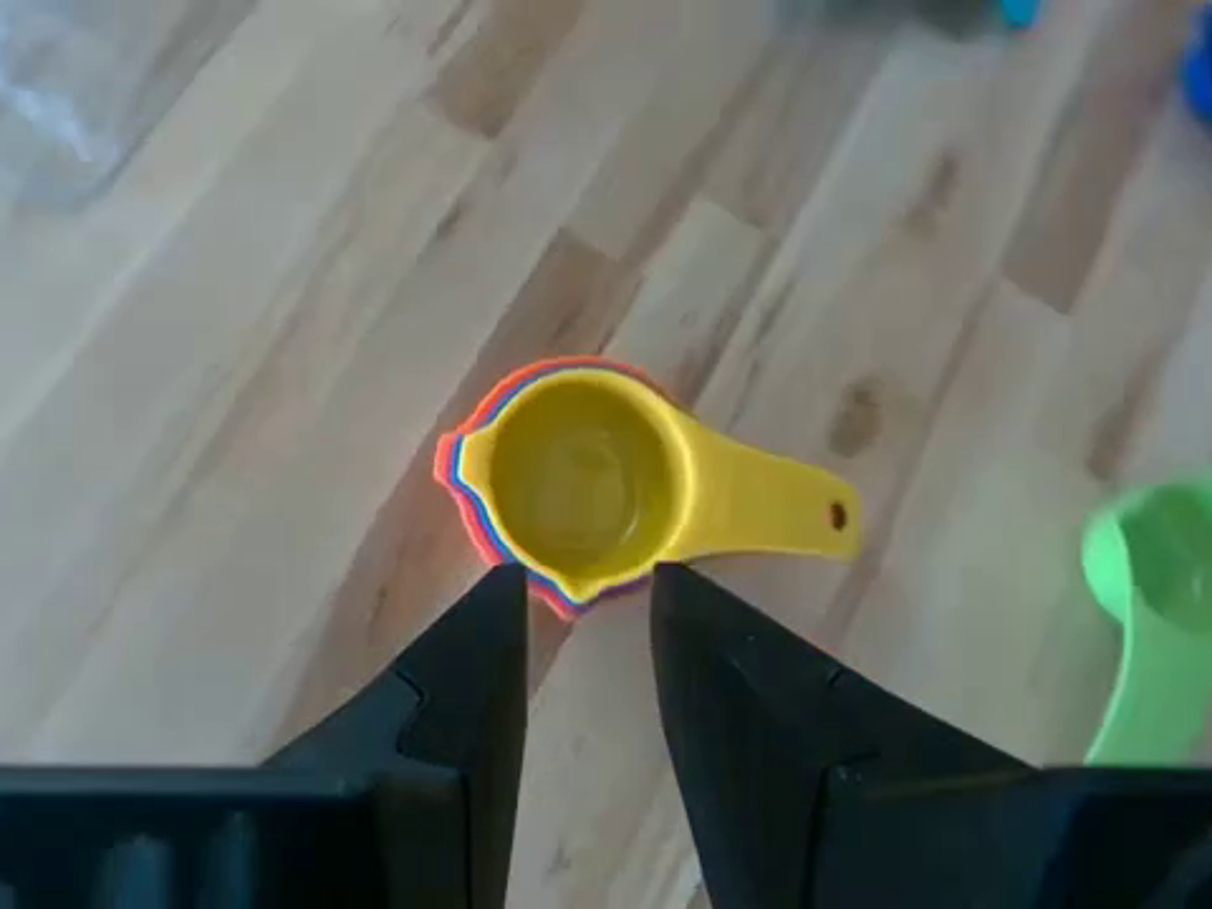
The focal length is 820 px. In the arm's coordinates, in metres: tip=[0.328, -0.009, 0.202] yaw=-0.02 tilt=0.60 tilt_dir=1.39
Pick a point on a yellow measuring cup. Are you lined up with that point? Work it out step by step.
Yellow measuring cup: at (599, 488)
Spot straight below the gripper: (489, 645)
Offset right in the picture ≈ 0.037 m
Offset up in the picture ≈ 0.054 m
Picture right, in the arm's axes = (cos(yaw), sin(yaw)) = (cos(-0.02), sin(-0.02)) = (1.000, -0.020)
Picture up, in the arm's axes = (-sin(yaw), cos(yaw)) = (0.020, 1.000)
Move = offset right × picture right + offset up × picture up = 0.037 × (1.000, -0.020) + 0.054 × (0.020, 1.000) = (0.038, 0.053) m
New position = tip + move = (0.328, -0.009) + (0.038, 0.053) = (0.366, 0.044) m
Length of the move = √(0.038² + 0.053²) = 0.065 m
Lined up (within 0.02 m)? 0.065 ≥ 0.02, so no
